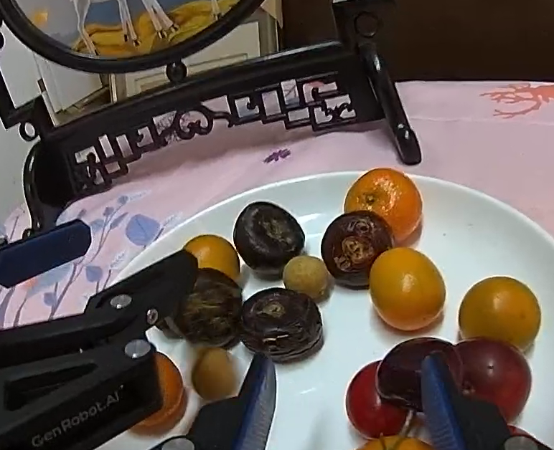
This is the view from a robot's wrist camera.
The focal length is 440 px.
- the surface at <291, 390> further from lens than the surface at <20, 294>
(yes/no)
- No
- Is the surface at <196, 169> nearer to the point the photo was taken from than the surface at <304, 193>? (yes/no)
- No
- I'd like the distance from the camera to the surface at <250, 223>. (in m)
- 0.257 metres
